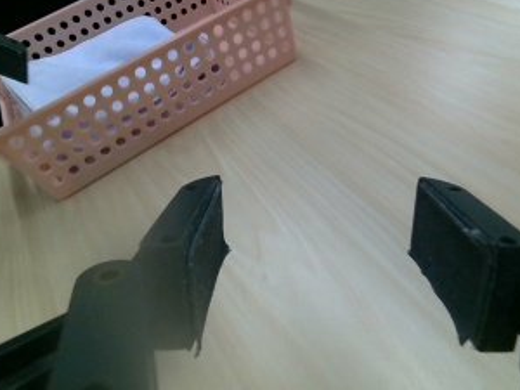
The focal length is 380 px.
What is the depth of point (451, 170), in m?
0.258
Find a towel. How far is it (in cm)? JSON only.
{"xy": [59, 73], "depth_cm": 39.4}
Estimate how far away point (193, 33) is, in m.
0.309
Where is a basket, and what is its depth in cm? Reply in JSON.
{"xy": [68, 143], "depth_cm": 30.5}
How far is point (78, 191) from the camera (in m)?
0.337
